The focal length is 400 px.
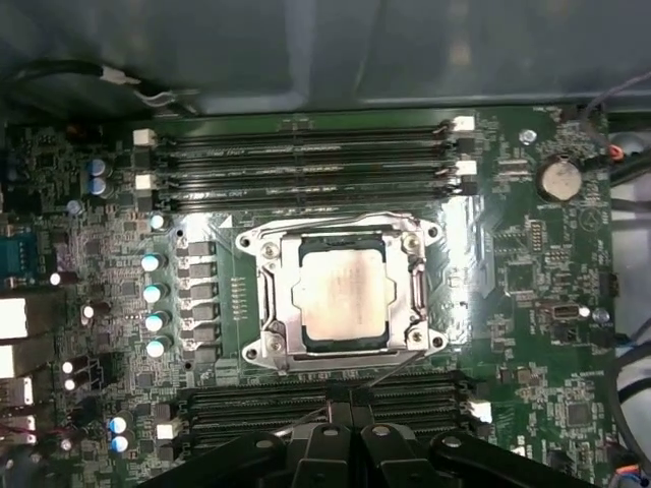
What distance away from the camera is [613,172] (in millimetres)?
222

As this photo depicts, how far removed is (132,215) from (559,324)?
228 mm

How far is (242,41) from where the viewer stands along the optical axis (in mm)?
137

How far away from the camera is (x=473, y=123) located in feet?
0.63

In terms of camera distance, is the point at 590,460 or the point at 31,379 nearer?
the point at 31,379

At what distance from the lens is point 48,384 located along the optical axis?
19.7 centimetres

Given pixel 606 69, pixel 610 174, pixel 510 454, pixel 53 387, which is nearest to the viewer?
pixel 510 454

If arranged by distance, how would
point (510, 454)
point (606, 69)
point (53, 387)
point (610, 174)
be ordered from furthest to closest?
point (610, 174)
point (53, 387)
point (606, 69)
point (510, 454)

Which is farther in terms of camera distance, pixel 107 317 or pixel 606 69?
pixel 107 317

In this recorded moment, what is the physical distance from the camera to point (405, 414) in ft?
0.67

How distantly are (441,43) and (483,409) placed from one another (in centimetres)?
16.2

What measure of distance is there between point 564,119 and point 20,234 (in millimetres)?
283

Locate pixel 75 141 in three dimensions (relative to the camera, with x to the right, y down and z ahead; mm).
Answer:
(-125, -54, 199)

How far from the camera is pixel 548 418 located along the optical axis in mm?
213

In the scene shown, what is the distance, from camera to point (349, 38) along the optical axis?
13.7 cm

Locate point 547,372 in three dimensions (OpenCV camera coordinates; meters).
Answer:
(0.119, 0.066, 0.213)

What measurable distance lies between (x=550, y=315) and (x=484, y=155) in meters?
0.09

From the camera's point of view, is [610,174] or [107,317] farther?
[610,174]

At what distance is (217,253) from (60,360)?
9.5cm

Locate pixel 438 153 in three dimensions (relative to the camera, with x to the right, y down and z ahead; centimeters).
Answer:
(5.7, -4.9, 20.3)

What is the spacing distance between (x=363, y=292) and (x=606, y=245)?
13.4 centimetres

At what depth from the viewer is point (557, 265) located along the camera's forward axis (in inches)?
8.34

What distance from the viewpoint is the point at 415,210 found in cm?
20.7
